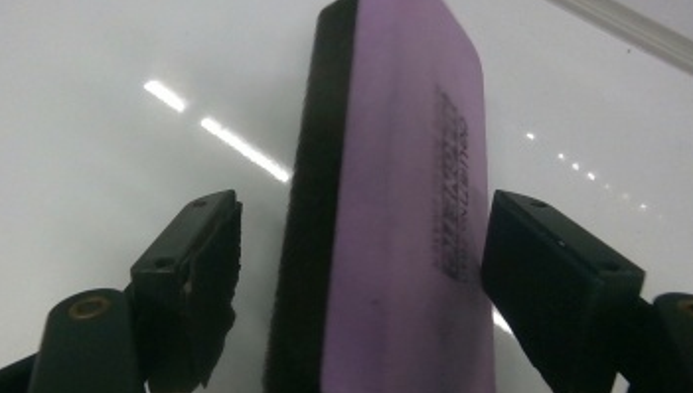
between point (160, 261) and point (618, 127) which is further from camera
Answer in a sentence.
Comparing point (160, 261) with point (618, 127), the object at greater depth is point (618, 127).
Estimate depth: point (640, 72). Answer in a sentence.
The camera sees point (640, 72) at a depth of 17.9 cm.
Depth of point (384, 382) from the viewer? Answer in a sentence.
The range from the camera to point (384, 382) is 7.9 cm.
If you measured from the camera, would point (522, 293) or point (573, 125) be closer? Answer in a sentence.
From the camera's viewpoint, the closer of point (522, 293) and point (573, 125) is point (522, 293).
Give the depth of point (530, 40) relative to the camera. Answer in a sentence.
In this image, the depth of point (530, 40) is roughly 17.6 cm.
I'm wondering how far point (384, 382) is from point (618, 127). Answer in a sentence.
The real-world distance between point (618, 127) and point (384, 382) is approximately 14.2 cm.
